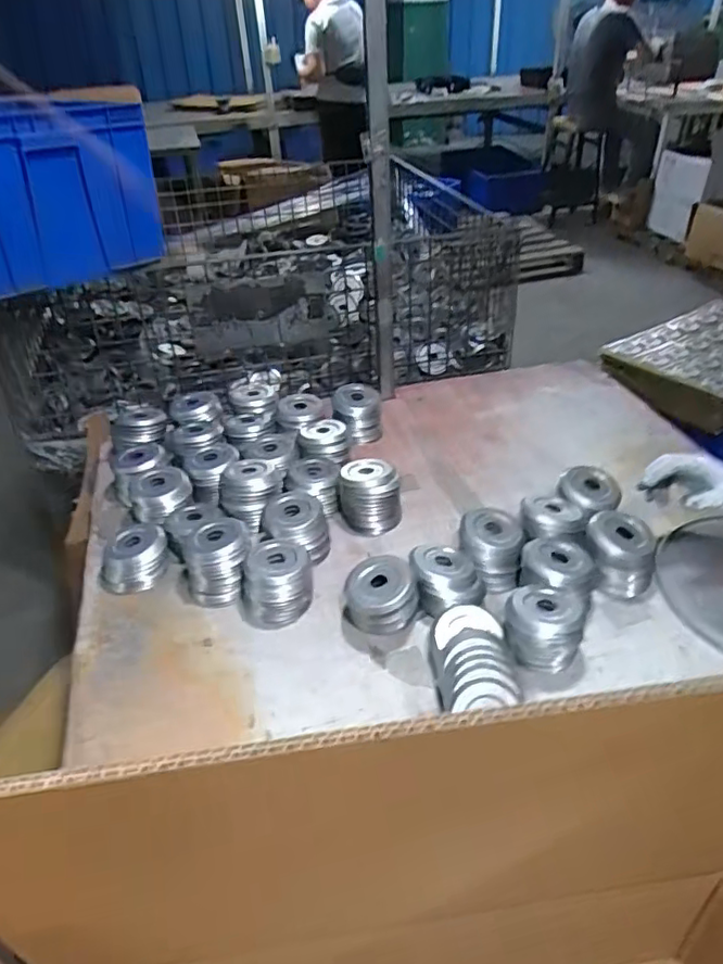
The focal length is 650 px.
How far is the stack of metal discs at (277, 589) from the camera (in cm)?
85.8
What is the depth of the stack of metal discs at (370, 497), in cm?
98.8
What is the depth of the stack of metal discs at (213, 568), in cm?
88.8
